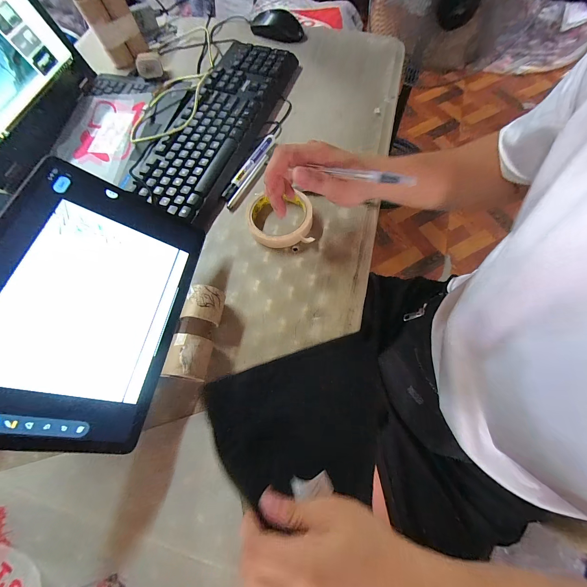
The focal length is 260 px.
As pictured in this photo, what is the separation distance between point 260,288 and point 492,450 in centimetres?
35.5

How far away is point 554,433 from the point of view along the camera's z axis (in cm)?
22.3

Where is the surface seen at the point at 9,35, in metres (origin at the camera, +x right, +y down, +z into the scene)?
(-0.440, -0.399, 0.410)

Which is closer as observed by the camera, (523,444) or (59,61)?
(523,444)

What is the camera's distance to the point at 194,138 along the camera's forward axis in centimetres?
42.0

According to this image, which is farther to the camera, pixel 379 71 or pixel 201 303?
pixel 379 71

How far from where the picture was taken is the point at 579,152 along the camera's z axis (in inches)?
7.41

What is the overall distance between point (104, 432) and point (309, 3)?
1139mm

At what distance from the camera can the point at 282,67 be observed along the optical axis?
19.03 inches

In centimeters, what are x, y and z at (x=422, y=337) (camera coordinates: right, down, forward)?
(19.8, 6.7, 40.6)

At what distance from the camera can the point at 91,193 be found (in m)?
0.275

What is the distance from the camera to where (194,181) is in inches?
15.36

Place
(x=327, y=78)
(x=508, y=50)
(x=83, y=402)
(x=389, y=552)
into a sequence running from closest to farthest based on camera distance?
(x=389, y=552)
(x=83, y=402)
(x=327, y=78)
(x=508, y=50)

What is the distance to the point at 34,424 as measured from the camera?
208 millimetres

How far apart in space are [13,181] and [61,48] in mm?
251

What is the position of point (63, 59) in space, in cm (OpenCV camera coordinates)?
(-40.9, -41.6, 47.2)

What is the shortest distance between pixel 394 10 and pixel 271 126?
1.367 m

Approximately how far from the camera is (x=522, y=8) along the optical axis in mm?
1348

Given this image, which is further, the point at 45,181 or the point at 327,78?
the point at 327,78

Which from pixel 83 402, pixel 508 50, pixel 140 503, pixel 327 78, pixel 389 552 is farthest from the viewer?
pixel 508 50

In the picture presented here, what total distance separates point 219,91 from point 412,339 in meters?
0.530

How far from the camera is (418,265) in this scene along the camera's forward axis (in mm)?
1117

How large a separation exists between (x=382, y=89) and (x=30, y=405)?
0.661 meters
